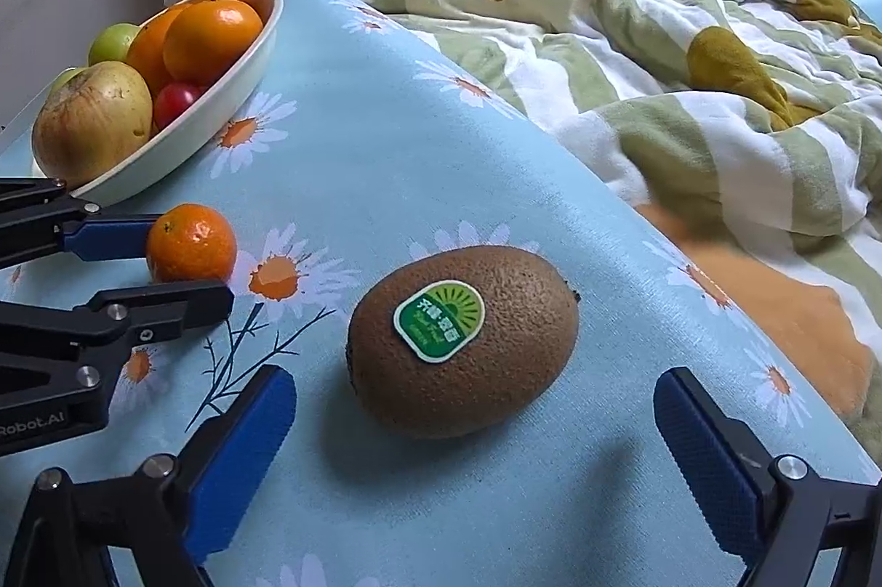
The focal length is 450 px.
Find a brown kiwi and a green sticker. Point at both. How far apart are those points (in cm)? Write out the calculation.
Brown kiwi: at (528, 327), depth ~ 10.6 cm
Green sticker: at (440, 320), depth ~ 10.5 cm
Offset in the image plane ~ 2.1 cm
Depth offset = 10.6 - 10.5 = 0.1 cm
Straight-line distance = sqrt(offset in the image plane**2 + depth offset**2) = sqrt(2.1**2 + 0.1**2) = 2.1 cm
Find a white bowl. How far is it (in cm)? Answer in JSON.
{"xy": [209, 113], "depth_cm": 18.0}
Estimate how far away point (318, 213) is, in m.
0.172
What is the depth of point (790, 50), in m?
0.504
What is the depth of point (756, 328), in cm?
15.5
